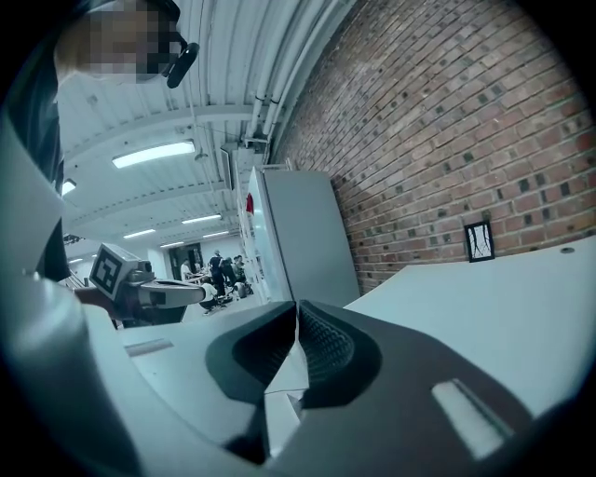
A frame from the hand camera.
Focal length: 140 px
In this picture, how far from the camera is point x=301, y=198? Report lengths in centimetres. It's roughly 86.7 cm from the lens.
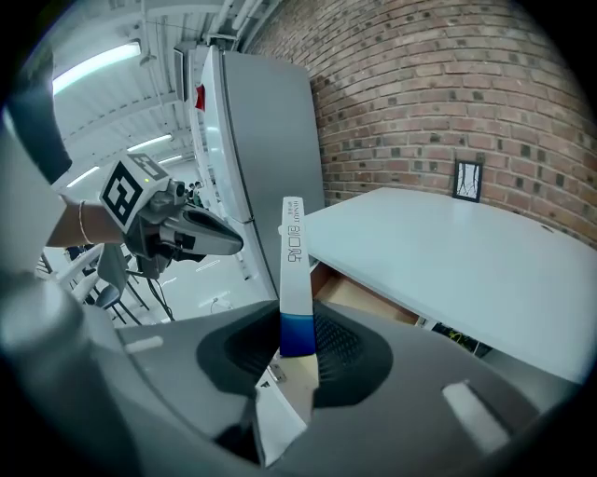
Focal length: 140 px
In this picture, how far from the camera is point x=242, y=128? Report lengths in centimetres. It's roughly 48.9 cm from the lens.
